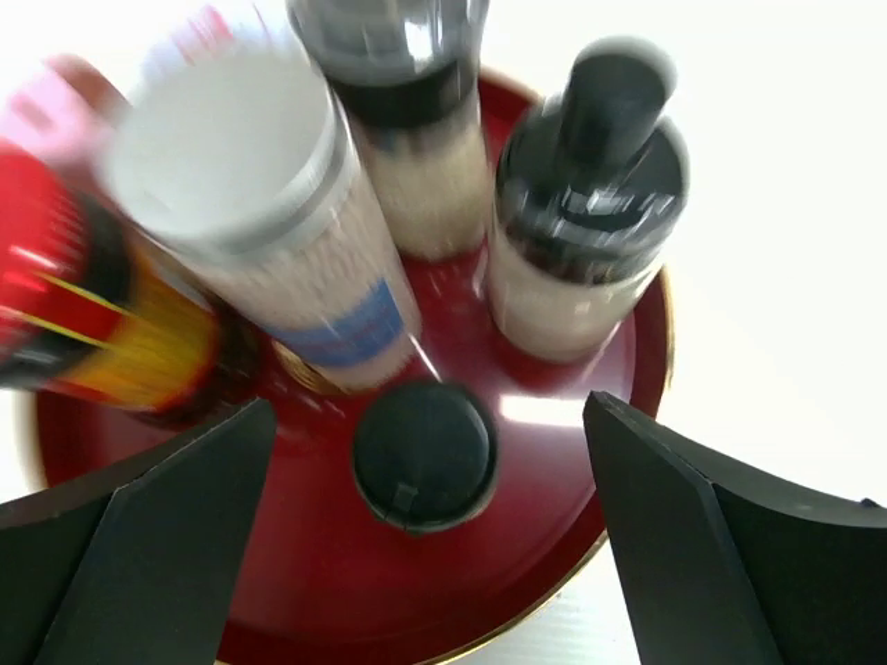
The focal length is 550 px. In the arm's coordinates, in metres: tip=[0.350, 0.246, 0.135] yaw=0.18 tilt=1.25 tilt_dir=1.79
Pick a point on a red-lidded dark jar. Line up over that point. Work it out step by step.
Red-lidded dark jar: at (100, 326)
Where the gripper would land: (427, 407)
Error right in the image ≈ -0.100 m
Error up in the image ≈ 0.028 m
Image right, in the arm's axes = (cos(yaw), sin(yaw)) = (cos(0.18), sin(0.18)) = (0.984, 0.179)
Image up, in the arm's axes = (-sin(yaw), cos(yaw)) = (-0.179, 0.984)
Move = error right * image right + error up * image up = -0.100 * (0.984, 0.179) + 0.028 * (-0.179, 0.984) = (-0.103, 0.010) m
Goal = tip + move = (0.350, 0.246) + (-0.103, 0.010) = (0.247, 0.256) m
Distance to move = sqrt((-0.103)^2 + 0.010^2) = 0.103 m
Lined up before the move (within 0.02 m)? 0.103 >= 0.02, so no
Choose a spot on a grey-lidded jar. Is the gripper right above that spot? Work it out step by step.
Grey-lidded jar: at (232, 165)
Where the gripper would land: (427, 407)
Error right in the image ≈ -0.037 m
Error up in the image ≈ 0.046 m
Image right, in the arm's axes = (cos(yaw), sin(yaw)) = (cos(0.18), sin(0.18)) = (0.984, 0.179)
Image up, in the arm's axes = (-sin(yaw), cos(yaw)) = (-0.179, 0.984)
Move = error right * image right + error up * image up = -0.037 * (0.984, 0.179) + 0.046 * (-0.179, 0.984) = (-0.045, 0.039) m
Goal = tip + move = (0.350, 0.246) + (-0.045, 0.039) = (0.305, 0.285) m
Distance to move = sqrt((-0.045)^2 + 0.039^2) = 0.060 m
Lined up (within 0.02 m)? 0.060 >= 0.02, so no
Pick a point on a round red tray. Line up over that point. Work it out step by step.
Round red tray: at (337, 588)
Where the gripper would land: (427, 407)
Error right in the image ≈ -0.056 m
Error up in the image ≈ -0.051 m
Image right, in the arm's axes = (cos(yaw), sin(yaw)) = (cos(0.18), sin(0.18)) = (0.984, 0.179)
Image up, in the arm's axes = (-sin(yaw), cos(yaw)) = (-0.179, 0.984)
Move = error right * image right + error up * image up = -0.056 * (0.984, 0.179) + (-0.051) * (-0.179, 0.984) = (-0.046, -0.060) m
Goal = tip + move = (0.350, 0.246) + (-0.046, -0.060) = (0.304, 0.186) m
Distance to move = sqrt((-0.046)^2 + (-0.060)^2) = 0.076 m
Lined up before the move (within 0.02 m)? 0.076 >= 0.02, so no
